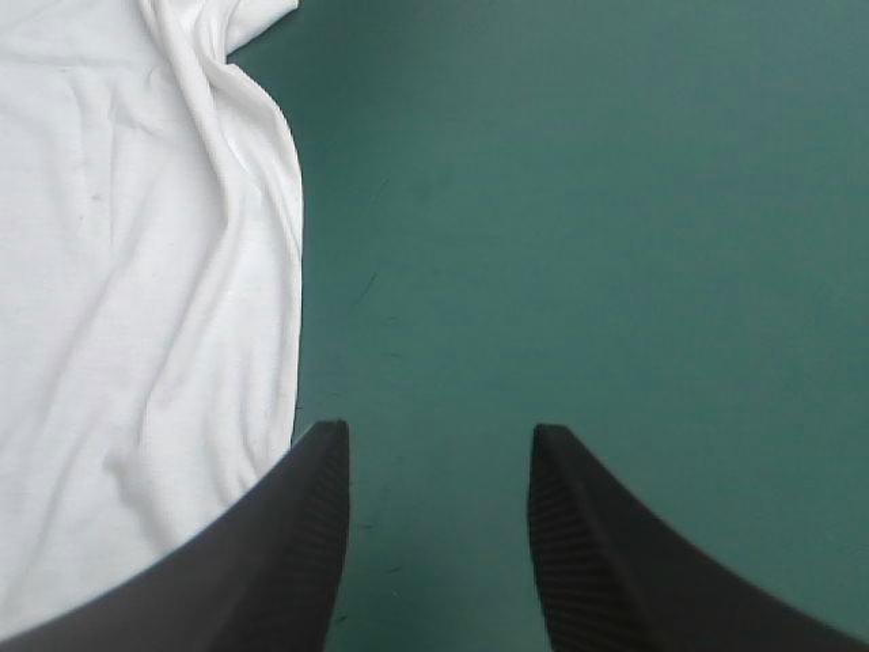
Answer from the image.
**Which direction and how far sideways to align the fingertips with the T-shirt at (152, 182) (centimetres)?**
left by 16.5

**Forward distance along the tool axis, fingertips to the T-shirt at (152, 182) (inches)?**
11.3

